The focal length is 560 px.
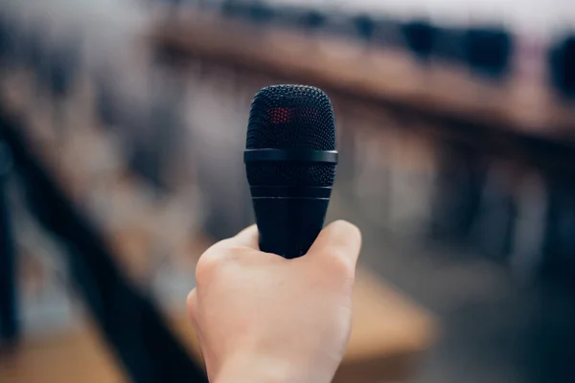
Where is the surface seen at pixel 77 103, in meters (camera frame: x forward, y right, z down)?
(2.57, -0.96, -0.40)

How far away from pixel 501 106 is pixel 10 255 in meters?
1.63

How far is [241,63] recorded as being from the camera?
9.36 feet

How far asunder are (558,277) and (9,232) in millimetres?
2392

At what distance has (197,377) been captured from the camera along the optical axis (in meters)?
0.69

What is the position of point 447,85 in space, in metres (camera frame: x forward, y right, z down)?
(2.25, 0.64, -0.42)

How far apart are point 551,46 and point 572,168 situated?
2.01 ft

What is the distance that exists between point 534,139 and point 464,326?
873 millimetres

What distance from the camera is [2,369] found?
49.7 inches

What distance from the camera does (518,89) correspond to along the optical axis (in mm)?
2133

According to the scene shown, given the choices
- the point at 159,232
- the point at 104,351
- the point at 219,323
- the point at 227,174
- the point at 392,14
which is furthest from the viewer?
the point at 392,14

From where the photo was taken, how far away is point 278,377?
0.33 m

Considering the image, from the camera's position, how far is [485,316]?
238 cm

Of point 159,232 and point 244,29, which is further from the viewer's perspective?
point 244,29

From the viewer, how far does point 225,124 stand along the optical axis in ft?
8.69

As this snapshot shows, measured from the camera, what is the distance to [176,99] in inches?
108

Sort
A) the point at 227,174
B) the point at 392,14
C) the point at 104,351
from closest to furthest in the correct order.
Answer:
1. the point at 104,351
2. the point at 227,174
3. the point at 392,14

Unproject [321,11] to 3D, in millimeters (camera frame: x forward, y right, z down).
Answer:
(3055, 184, -973)

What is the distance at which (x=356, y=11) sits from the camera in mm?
3023

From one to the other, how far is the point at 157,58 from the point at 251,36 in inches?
21.2

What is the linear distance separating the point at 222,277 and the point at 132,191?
1.83 metres

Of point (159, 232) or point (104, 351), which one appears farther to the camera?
point (159, 232)
